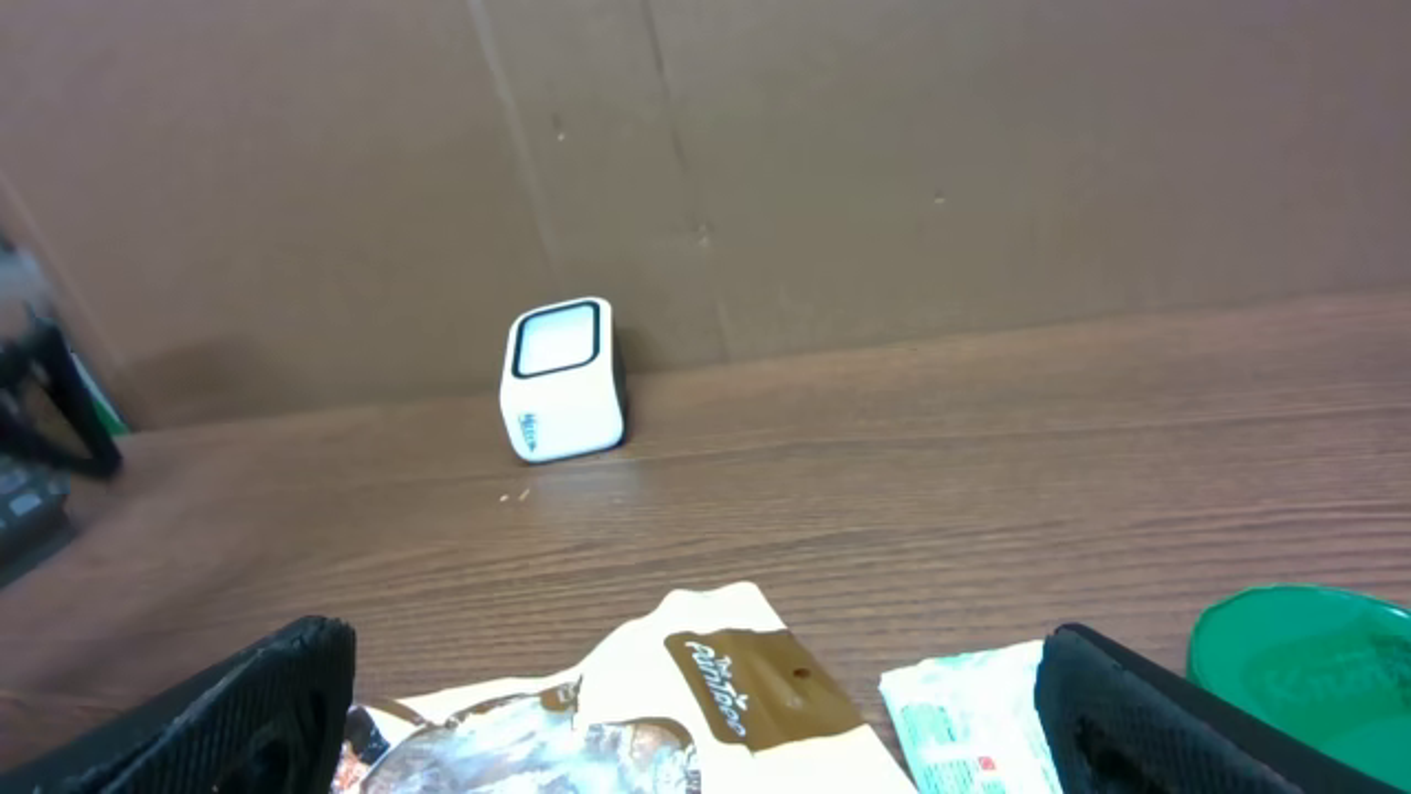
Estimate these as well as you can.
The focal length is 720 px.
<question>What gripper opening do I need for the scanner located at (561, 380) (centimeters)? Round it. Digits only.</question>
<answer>9</answer>
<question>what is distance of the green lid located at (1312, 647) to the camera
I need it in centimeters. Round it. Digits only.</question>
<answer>18</answer>
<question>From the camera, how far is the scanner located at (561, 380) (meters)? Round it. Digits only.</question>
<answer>0.54</answer>
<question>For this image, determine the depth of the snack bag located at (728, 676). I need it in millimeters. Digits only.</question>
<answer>297</answer>
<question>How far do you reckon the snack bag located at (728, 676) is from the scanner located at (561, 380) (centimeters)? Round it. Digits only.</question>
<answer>30</answer>
